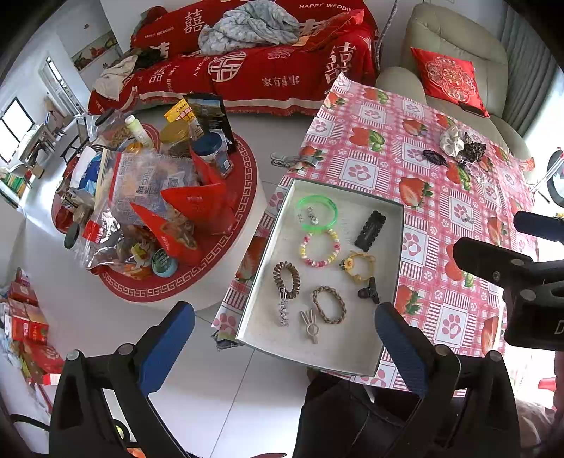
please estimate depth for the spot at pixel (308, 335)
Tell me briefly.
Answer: Depth: 0.307m.
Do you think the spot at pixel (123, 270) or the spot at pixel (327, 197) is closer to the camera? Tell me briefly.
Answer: The spot at pixel (327, 197), I think.
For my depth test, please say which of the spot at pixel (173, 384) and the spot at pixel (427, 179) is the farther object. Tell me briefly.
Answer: The spot at pixel (173, 384), it's more distant.
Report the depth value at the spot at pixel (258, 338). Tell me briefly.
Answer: Maybe 0.314m.
